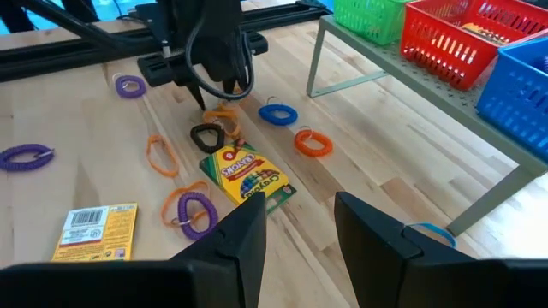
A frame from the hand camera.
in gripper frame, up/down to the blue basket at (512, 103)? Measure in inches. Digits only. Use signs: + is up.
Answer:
0.5
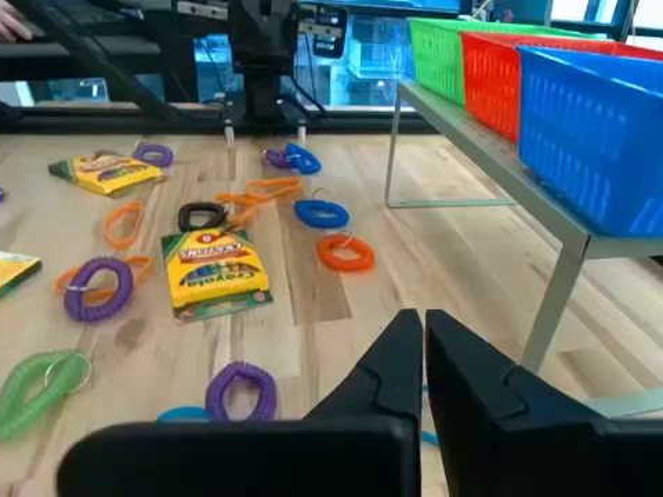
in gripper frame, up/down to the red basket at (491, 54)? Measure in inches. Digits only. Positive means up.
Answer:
2.8
